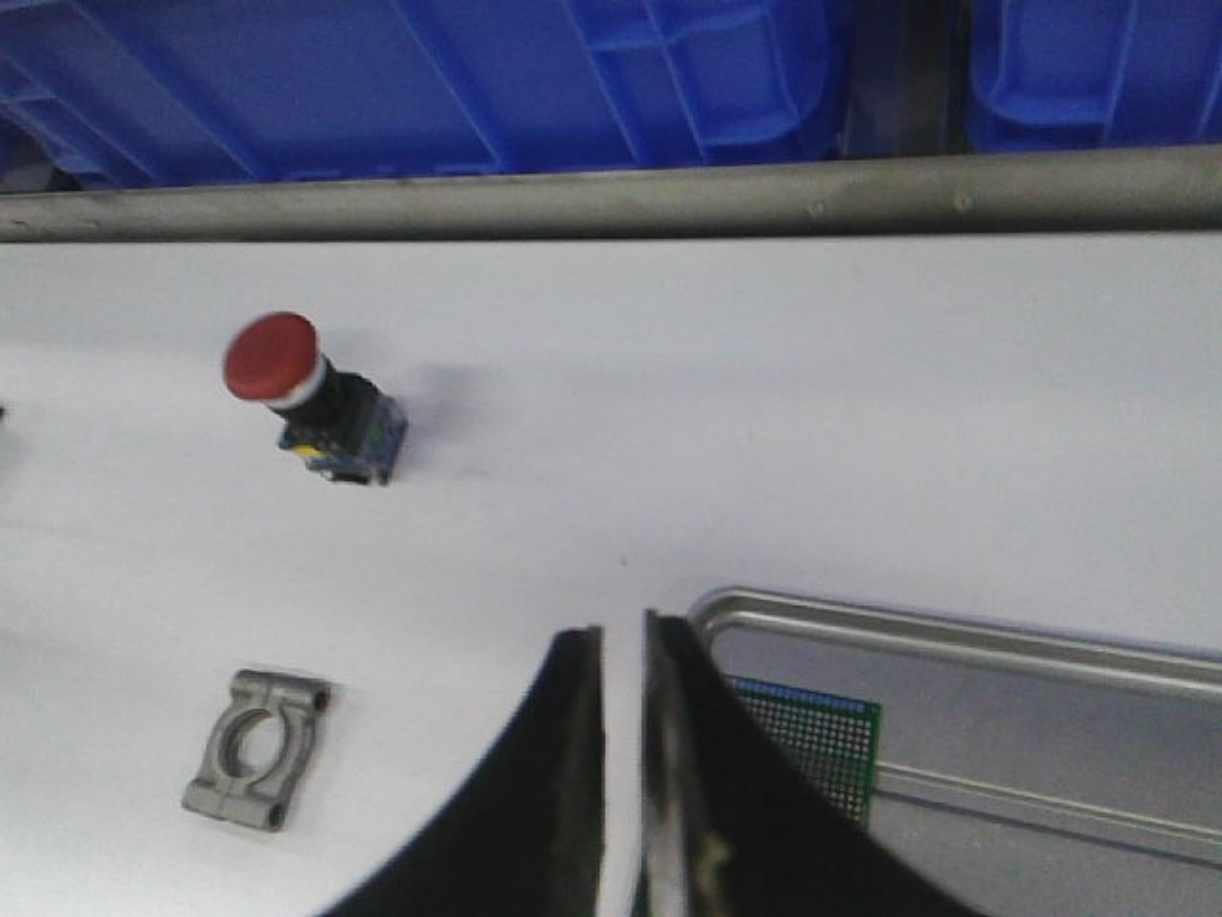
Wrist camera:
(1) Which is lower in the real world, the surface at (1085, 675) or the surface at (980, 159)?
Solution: The surface at (1085, 675) is lower.
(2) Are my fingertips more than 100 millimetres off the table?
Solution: Yes.
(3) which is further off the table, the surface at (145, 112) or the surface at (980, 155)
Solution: The surface at (145, 112) is higher.
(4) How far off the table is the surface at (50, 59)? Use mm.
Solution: It's 115 millimetres up.
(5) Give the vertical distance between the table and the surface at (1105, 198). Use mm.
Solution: Its height is 17 millimetres.
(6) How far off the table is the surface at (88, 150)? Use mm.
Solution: It's 57 millimetres up.
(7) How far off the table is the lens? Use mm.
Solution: It's 300 millimetres up.
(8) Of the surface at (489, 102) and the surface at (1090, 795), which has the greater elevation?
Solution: The surface at (489, 102) is higher.
